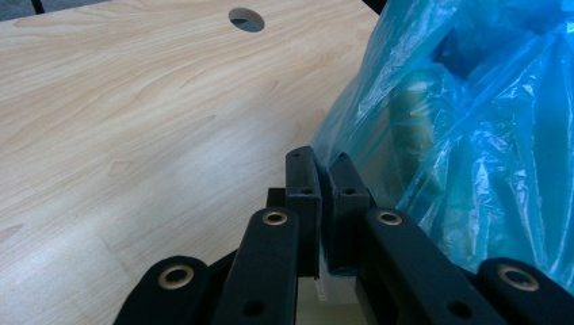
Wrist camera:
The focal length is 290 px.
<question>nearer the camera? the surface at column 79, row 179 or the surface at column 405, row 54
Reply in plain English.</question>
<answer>Should be the surface at column 405, row 54.</answer>
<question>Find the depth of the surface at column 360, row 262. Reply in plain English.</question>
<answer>It's about 78 mm away.</answer>
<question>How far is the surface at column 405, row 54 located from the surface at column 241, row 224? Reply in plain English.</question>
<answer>They're about 192 mm apart.</answer>
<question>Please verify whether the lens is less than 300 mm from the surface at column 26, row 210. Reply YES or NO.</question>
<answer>YES</answer>
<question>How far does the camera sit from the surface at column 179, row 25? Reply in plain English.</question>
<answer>Approximately 353 mm.</answer>
